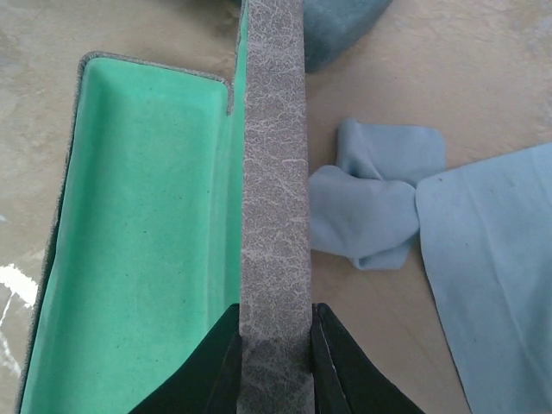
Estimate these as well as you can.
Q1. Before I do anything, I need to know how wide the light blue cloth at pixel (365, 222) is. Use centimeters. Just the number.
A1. 5.4

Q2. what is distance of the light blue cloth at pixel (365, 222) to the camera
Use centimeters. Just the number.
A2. 17.1

